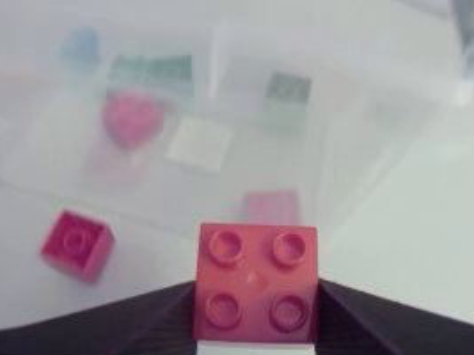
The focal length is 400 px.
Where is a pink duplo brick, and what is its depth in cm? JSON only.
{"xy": [258, 283], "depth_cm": 9.6}
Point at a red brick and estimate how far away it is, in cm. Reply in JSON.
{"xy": [79, 245], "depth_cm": 21.3}
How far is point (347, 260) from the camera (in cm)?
24.1
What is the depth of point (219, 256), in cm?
9.5
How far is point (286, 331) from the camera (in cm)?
9.1
